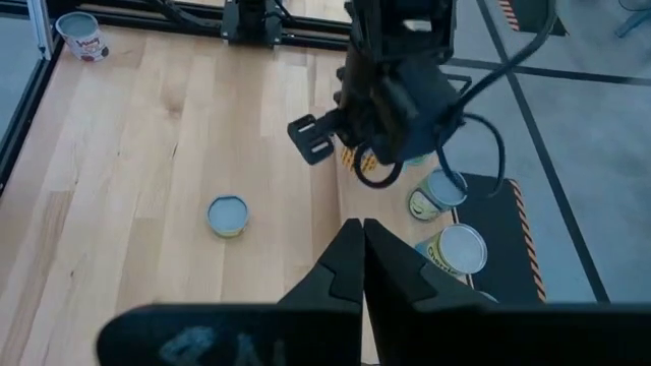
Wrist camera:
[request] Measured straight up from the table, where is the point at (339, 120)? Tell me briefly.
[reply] It's 22.5 cm up.
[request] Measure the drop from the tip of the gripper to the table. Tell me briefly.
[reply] The drop is 43.2 cm.
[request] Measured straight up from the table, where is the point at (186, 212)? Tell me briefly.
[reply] Its height is 0.0 cm.
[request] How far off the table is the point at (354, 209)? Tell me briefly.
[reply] It's 4.4 cm up.
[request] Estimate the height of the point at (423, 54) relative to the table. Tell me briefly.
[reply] It's 35.5 cm up.
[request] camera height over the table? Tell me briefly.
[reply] It's 53.4 cm up.
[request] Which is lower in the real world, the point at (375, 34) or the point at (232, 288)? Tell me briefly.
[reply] The point at (232, 288) is lower.
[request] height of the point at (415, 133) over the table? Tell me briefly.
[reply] It's 32.3 cm up.
